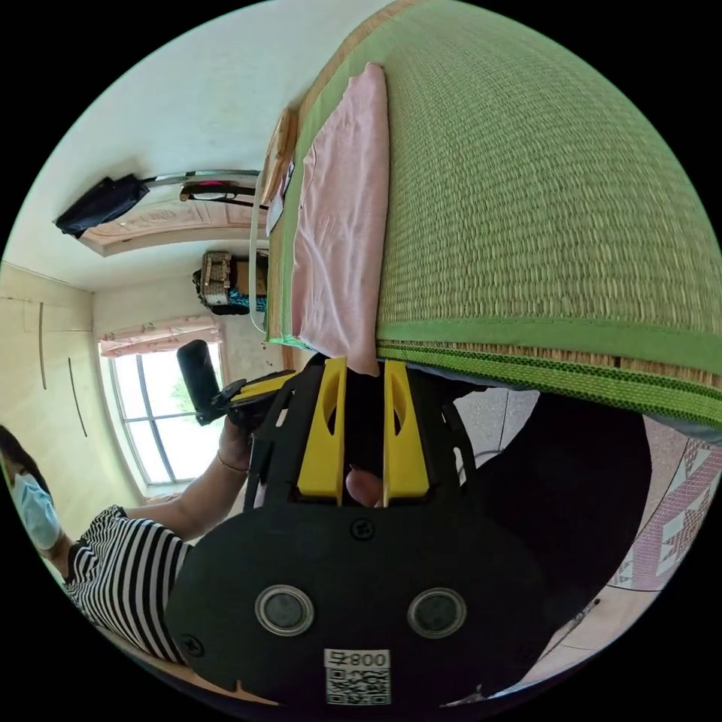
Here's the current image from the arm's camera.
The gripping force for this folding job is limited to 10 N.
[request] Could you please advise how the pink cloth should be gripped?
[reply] Gently, by a folded edge
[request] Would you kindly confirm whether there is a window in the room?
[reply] Yes, there is a window in the room.
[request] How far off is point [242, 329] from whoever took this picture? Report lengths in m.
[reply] About 3.05m
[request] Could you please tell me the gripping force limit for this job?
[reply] 10 N
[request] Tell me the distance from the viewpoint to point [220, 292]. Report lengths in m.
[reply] About 2.20m
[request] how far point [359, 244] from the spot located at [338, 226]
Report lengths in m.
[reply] About 0.09m
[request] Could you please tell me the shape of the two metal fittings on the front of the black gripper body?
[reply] Round
